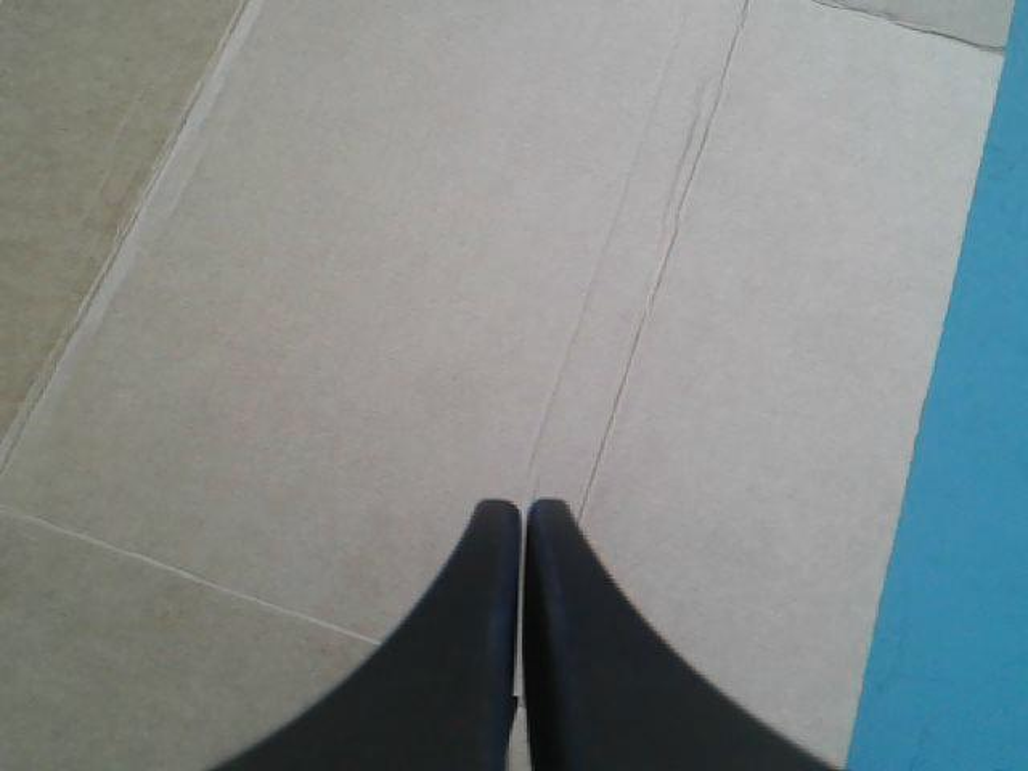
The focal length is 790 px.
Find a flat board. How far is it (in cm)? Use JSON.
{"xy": [402, 241], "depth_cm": 28.7}
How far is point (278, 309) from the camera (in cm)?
28.1
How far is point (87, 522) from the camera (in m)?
0.262
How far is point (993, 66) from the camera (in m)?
0.306
